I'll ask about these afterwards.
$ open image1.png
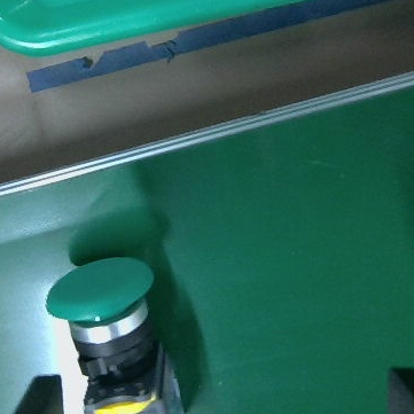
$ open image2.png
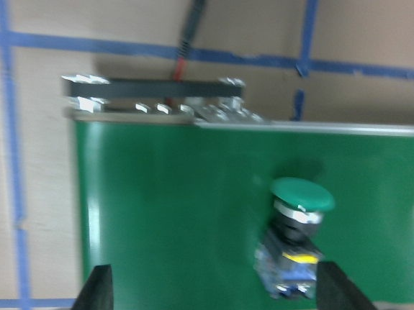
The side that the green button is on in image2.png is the right.
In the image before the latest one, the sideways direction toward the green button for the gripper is left.
